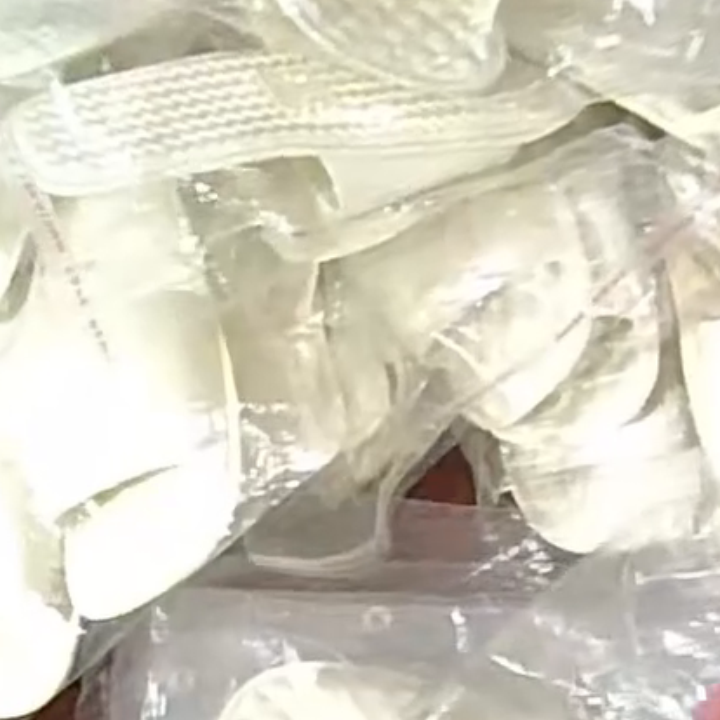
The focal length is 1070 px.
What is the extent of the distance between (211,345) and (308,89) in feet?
0.42

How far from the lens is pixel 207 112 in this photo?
47.9cm

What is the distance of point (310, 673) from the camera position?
0.54 m

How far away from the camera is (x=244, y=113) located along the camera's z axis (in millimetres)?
478

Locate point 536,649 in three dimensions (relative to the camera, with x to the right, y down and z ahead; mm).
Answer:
(95, 158, 580)

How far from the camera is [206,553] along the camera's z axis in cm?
48.6

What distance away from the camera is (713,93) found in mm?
547

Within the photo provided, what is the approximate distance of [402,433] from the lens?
23.67 inches

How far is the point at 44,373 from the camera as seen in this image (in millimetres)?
523

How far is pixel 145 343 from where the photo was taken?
0.52m

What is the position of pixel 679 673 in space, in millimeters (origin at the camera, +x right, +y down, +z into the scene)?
(165, 165, 567)

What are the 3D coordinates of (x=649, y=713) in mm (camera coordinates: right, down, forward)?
(151, 186, 564)

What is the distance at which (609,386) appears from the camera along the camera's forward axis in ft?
1.92
